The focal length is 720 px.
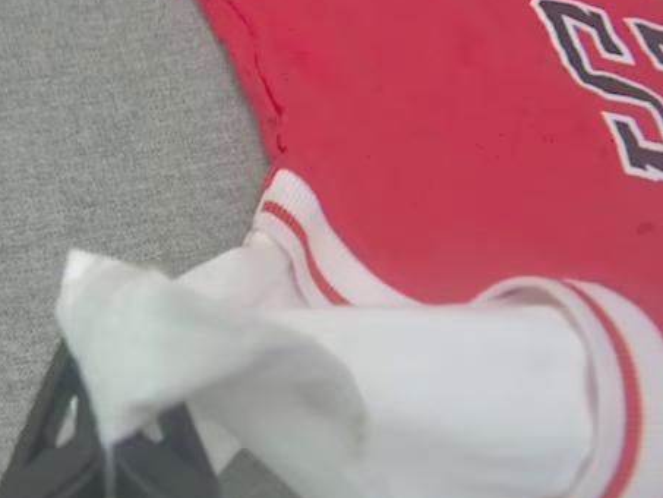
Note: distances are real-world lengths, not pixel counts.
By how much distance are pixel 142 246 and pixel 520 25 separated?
140 millimetres

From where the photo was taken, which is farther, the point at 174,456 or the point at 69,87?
the point at 69,87

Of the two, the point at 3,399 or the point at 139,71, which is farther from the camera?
the point at 139,71

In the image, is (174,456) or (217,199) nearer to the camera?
(174,456)

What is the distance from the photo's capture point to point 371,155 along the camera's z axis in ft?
0.655

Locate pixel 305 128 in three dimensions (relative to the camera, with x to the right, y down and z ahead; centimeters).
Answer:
(-0.7, -3.2, 19.8)

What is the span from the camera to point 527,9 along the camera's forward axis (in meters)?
0.246

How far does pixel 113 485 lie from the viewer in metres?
0.074

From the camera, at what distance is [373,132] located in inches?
8.04

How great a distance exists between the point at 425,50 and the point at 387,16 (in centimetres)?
1.7

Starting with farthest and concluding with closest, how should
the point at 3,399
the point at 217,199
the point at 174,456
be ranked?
the point at 217,199
the point at 3,399
the point at 174,456

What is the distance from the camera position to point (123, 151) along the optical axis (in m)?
0.184

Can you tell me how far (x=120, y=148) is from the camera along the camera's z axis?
18.4 cm

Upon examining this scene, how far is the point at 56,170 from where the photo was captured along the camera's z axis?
175 mm

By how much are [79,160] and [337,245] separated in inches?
2.74

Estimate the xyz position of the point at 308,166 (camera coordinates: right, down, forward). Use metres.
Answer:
(-0.006, -0.022, 0.192)

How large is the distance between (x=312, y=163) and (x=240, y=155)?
0.74 inches

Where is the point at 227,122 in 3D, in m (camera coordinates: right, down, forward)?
(-0.028, -0.035, 0.197)

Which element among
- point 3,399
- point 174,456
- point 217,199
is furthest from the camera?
point 217,199

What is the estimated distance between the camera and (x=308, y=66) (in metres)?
0.211

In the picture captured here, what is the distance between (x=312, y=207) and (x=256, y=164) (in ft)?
0.067

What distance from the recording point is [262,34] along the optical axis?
21.2 cm
